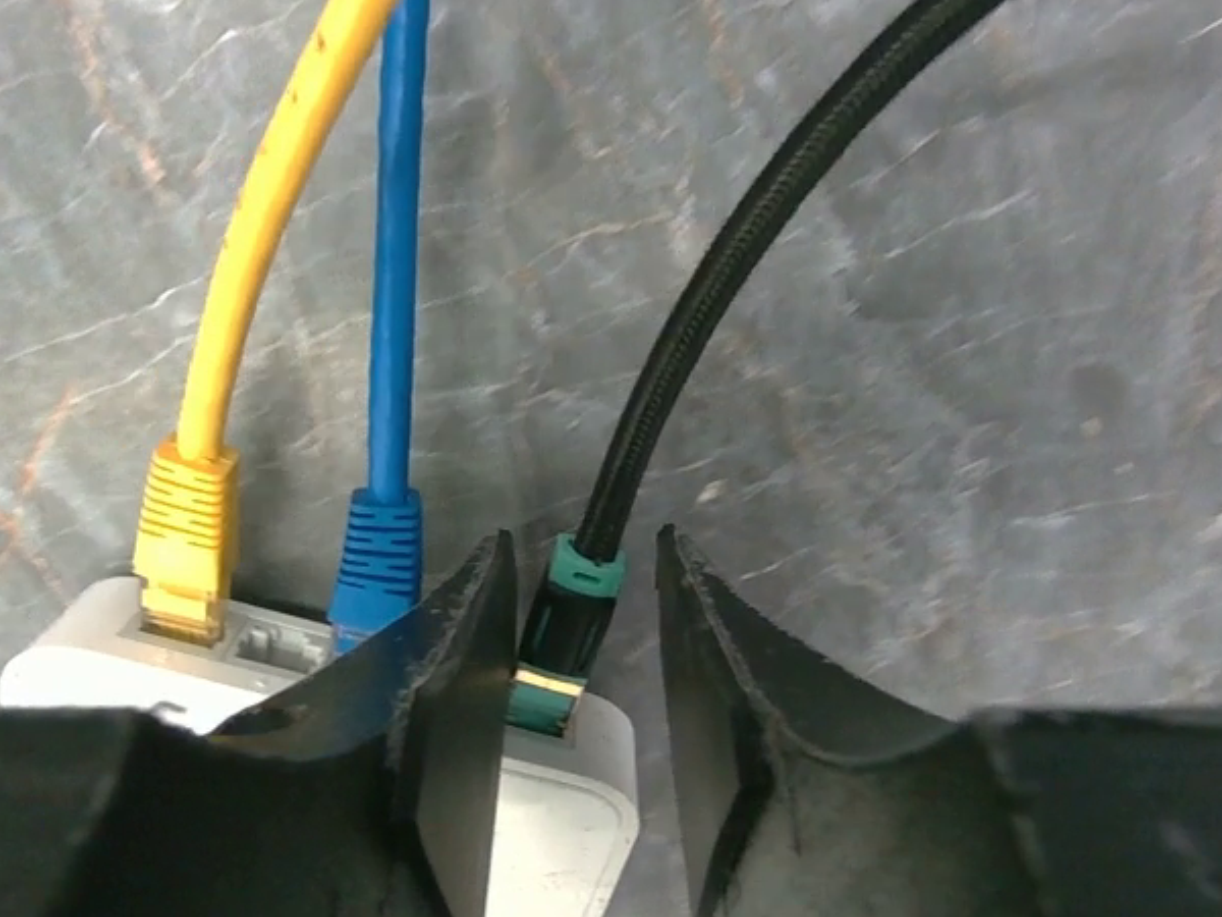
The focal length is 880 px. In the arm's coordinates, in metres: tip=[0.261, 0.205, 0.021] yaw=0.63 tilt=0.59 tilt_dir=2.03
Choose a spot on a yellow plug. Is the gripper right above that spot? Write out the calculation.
Yellow plug: at (188, 524)
Spot straight below the gripper: (585, 550)
Gap right in the image ~ -0.061 m
Gap up in the image ~ 0.012 m
Image right, in the arm's axes = (cos(yaw), sin(yaw)) = (cos(0.63), sin(0.63)) = (0.808, 0.589)
Image up, in the arm's axes = (-sin(yaw), cos(yaw)) = (-0.589, 0.808)
Move = gap right * image right + gap up * image up = -0.061 * (0.808, 0.589) + 0.012 * (-0.589, 0.808) = (-0.056, -0.026) m
New position = tip + move = (0.261, 0.205) + (-0.056, -0.026) = (0.205, 0.179) m
Length of the move = sqrt((-0.056)**2 + (-0.026)**2) = 0.062 m
Lined up (within 0.02 m)? 0.062 >= 0.02, so no
